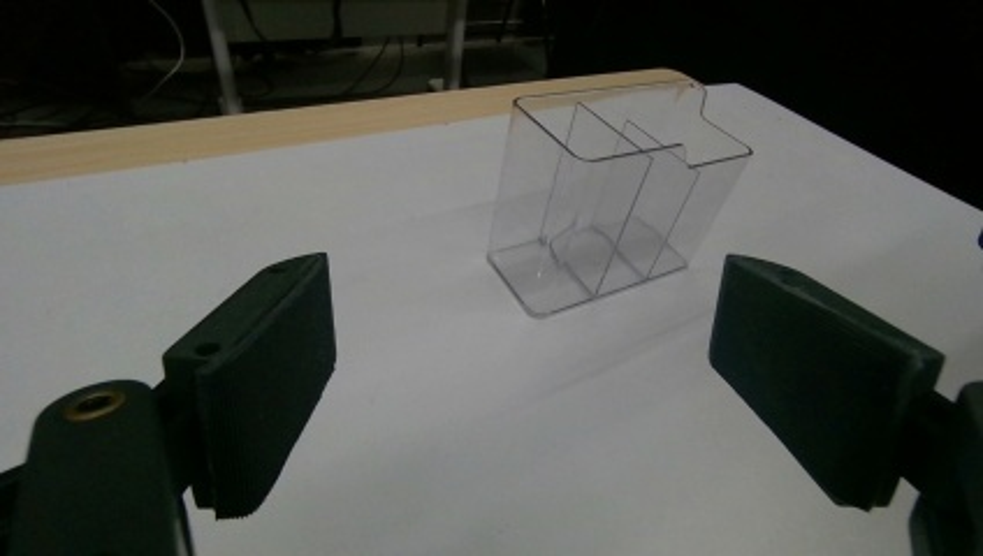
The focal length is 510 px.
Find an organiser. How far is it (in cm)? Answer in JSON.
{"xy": [622, 167], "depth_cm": 22.4}
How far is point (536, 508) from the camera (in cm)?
20.5
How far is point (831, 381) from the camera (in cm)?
7.8
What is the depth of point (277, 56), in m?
1.852
